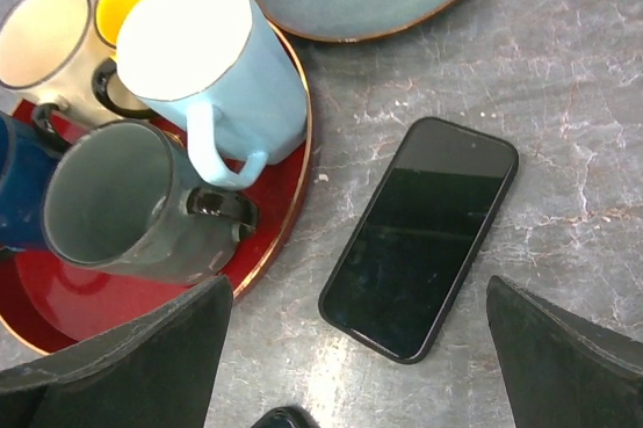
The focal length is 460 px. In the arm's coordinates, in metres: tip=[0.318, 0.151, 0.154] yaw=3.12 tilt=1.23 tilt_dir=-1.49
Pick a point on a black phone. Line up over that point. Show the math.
Black phone: at (401, 270)
Spot straight below the gripper: (420, 332)
Offset right in the picture ≈ -0.010 m
Offset up in the picture ≈ 0.037 m
Picture right, in the arm's axes = (cos(yaw), sin(yaw)) = (cos(3.12), sin(3.12)) = (-1.000, 0.022)
Picture up, in the arm's axes = (-sin(yaw), cos(yaw)) = (-0.022, -1.000)
Move = offset right × picture right + offset up × picture up = -0.010 × (-1.000, 0.022) + 0.037 × (-0.022, -1.000) = (0.009, -0.037) m
Target = tip + move = (0.318, 0.151) + (0.009, -0.037) = (0.327, 0.114) m
Length of the move = √(0.009² + (-0.037)²) = 0.038 m
Lined up before the move (within 0.02 m)? 0.038 ≥ 0.02, so no
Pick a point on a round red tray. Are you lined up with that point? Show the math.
Round red tray: at (52, 304)
Spot straight below the gripper: (420, 332)
Offset right in the picture ≈ -0.289 m
Offset up in the picture ≈ 0.033 m
Picture right, in the arm's axes = (cos(yaw), sin(yaw)) = (cos(3.12), sin(3.12)) = (-1.000, 0.022)
Picture up, in the arm's axes = (-sin(yaw), cos(yaw)) = (-0.022, -1.000)
Move = offset right × picture right + offset up × picture up = -0.289 × (-1.000, 0.022) + 0.033 × (-0.022, -1.000) = (0.288, -0.039) m
Target = tip + move = (0.318, 0.151) + (0.288, -0.039) = (0.606, 0.112) m
Length of the move = √(0.288² + (-0.039)²) = 0.291 m
Lined up (within 0.02 m)? 0.291 ≥ 0.02, so no
